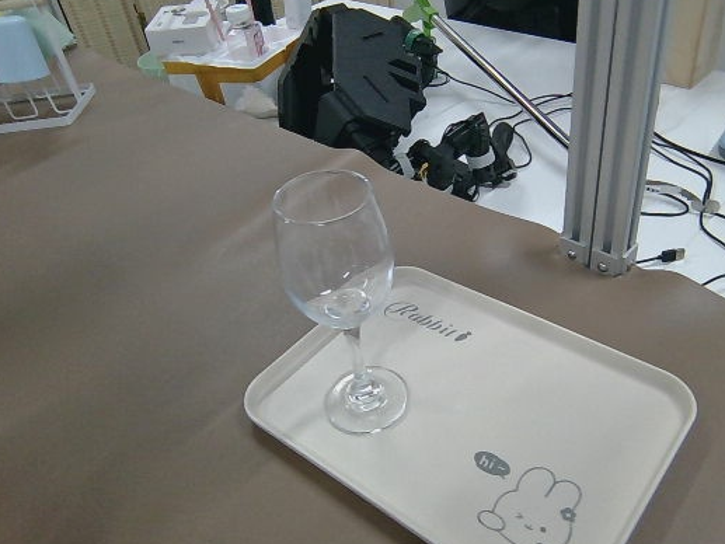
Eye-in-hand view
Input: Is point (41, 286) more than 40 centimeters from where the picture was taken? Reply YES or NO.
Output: YES
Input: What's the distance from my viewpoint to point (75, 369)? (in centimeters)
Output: 60.8
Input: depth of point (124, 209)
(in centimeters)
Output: 82.1
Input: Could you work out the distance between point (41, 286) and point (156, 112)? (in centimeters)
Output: 41.7
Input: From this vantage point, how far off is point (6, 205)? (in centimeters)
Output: 87.1
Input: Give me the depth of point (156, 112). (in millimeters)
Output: 1039
